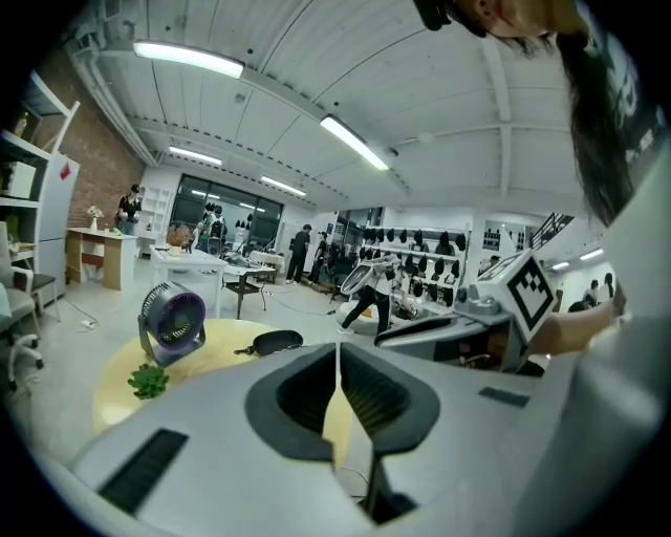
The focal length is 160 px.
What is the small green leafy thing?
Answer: It is a small plant, possibly an artificial one.
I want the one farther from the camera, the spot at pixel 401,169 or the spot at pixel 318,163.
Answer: The spot at pixel 318,163.
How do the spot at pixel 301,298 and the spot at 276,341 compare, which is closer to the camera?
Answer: The spot at 276,341.
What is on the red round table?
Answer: The round table is yellow rather than red, and it holds a small fan, a green plant and a dark pan-like object.
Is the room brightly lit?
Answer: Yes, ceiling strip lights light the room brightly.
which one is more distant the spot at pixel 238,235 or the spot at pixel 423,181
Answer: The spot at pixel 238,235.
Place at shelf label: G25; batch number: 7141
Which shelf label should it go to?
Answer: It should go to shelf label G25.
